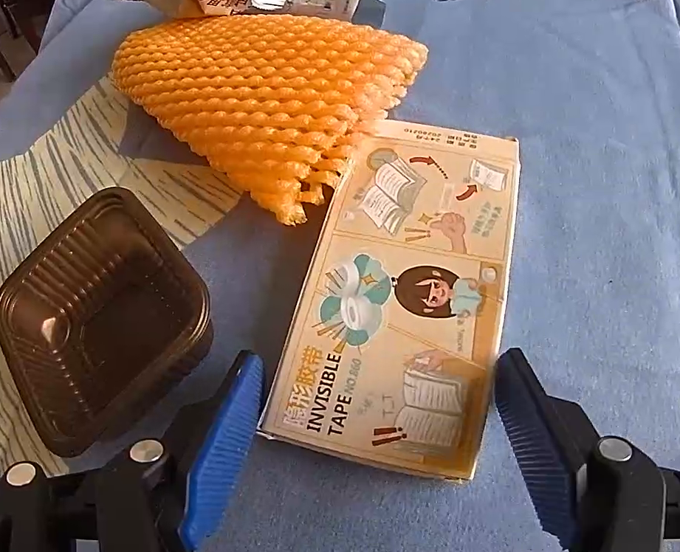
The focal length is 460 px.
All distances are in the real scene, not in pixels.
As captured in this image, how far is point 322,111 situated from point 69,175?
13.3cm

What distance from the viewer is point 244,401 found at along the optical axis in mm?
103

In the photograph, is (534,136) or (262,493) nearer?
(262,493)

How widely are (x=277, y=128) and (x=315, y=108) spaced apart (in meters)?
0.014

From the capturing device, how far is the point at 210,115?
0.485 feet

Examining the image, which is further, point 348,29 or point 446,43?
point 446,43

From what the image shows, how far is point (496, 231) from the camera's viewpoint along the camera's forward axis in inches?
4.92

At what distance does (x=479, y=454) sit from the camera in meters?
0.104

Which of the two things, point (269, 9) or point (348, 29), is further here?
point (269, 9)

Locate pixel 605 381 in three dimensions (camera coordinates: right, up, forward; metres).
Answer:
(0.079, -0.033, 0.117)

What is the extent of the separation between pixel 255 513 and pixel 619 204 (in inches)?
6.26

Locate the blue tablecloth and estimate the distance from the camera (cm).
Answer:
(639, 133), 15.5 cm

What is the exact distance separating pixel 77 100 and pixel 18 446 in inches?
7.23

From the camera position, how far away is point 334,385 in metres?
0.115

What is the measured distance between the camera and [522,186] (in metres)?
0.150

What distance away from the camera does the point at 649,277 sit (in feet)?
0.422

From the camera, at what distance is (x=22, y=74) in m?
0.244

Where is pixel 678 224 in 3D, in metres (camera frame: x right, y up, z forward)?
(0.126, 0.018, 0.135)
